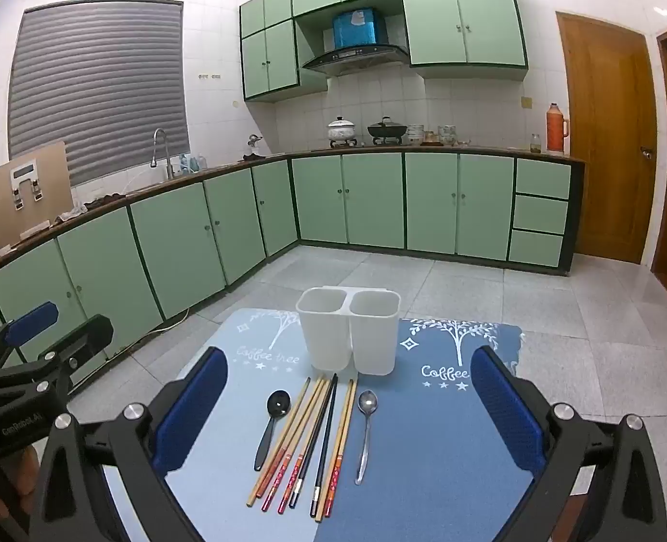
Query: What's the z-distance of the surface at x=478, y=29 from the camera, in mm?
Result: 1209 millimeters.
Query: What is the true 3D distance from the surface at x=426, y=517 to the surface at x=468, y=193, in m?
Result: 1.797 meters.
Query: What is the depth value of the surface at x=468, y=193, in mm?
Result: 1675 millimeters.
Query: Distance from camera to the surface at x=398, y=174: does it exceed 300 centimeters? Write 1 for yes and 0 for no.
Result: 0
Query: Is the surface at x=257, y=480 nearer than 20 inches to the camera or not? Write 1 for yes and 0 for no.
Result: 1
